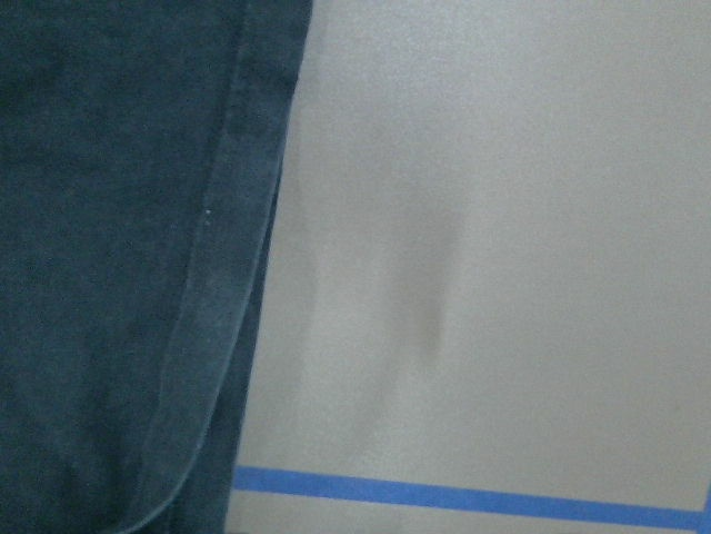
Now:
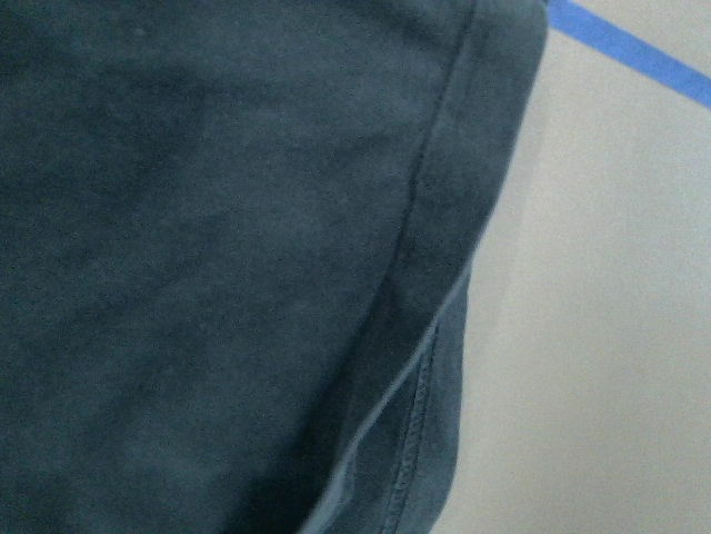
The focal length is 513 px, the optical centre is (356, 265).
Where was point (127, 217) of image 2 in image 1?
out of view
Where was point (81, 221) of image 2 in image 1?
out of view
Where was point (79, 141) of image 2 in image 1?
out of view
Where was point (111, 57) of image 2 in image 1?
out of view
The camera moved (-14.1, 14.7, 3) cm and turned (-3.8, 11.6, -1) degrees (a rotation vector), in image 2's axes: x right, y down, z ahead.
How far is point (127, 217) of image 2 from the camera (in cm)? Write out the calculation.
Same point in image 1: out of view, so can't triangulate
Estimated depth ≈ 11.9 cm
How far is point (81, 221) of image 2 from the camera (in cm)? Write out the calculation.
Same point in image 1: out of view, so can't triangulate
Estimated depth ≈ 11.6 cm
